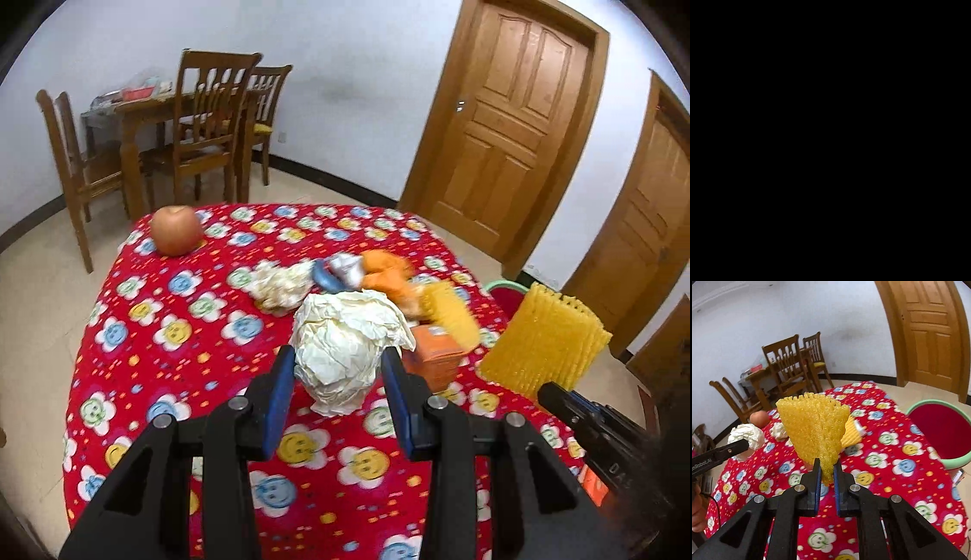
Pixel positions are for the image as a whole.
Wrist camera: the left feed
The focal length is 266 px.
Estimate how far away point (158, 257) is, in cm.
29.1
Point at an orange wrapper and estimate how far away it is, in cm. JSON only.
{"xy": [389, 275], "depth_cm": 24.7}
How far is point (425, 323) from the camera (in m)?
0.269
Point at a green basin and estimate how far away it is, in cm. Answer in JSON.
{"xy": [503, 284], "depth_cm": 47.3}
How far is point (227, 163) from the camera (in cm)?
114.9
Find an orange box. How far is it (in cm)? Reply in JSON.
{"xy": [435, 357], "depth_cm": 19.6}
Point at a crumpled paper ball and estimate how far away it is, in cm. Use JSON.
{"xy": [345, 340], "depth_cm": 10.4}
